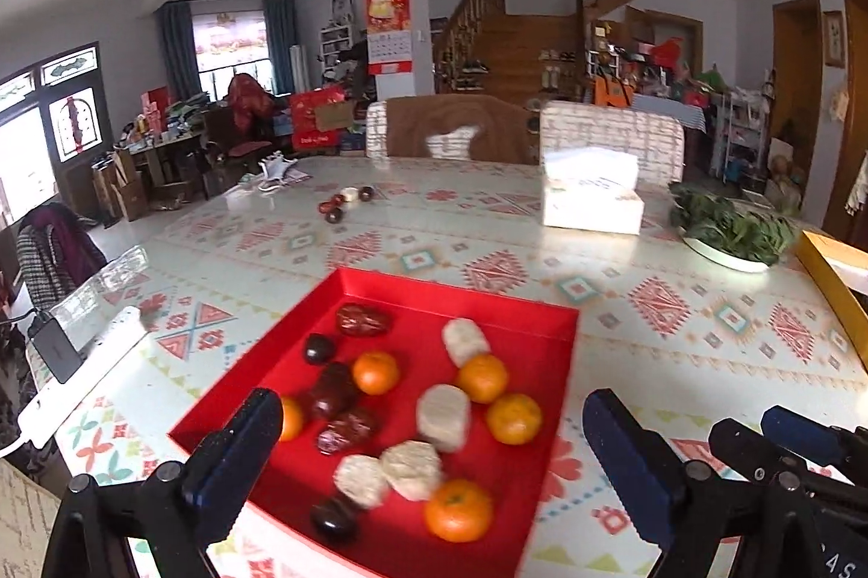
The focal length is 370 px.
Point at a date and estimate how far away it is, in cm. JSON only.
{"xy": [356, 320], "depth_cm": 30.9}
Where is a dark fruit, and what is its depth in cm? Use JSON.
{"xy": [332, 518], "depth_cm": 16.5}
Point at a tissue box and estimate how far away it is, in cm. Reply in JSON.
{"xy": [570, 203], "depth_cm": 45.6}
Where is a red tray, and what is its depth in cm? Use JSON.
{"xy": [533, 336], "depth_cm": 30.9}
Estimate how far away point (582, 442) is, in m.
0.221
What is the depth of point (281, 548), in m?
0.166
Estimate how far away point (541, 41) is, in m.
3.346
